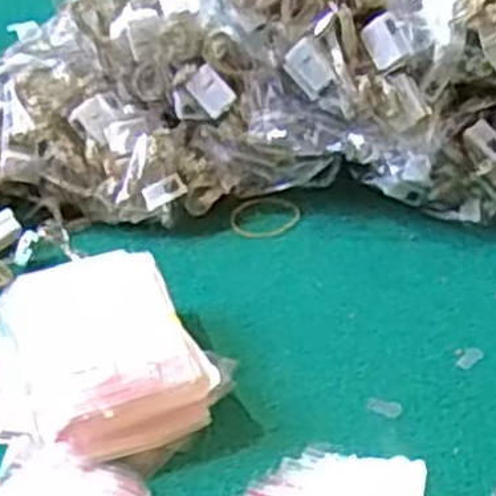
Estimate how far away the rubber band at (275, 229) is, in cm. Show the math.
Edge pixels: (229, 222), (302, 213)
True span ≈ 4.6 cm
Apparent span = √((302 - 229)² + (222 - 213)²) = 74 px
Focal length ≈ 900 px
Distance from the camera = focal length · true span / apparent span = 900 · 4.6 / 74 = 55.9 cm
